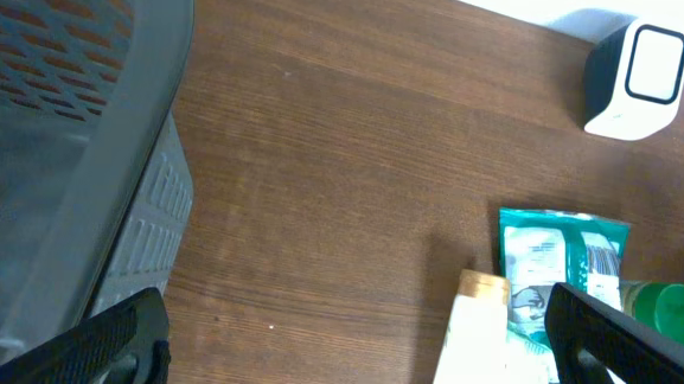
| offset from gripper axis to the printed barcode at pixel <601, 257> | 10.0 inches to the right; 7.3 inches down |
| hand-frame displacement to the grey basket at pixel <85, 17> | 5.7 inches to the left; 2.2 inches up; 5.8 inches forward |
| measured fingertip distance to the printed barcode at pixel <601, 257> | 15.9 inches |
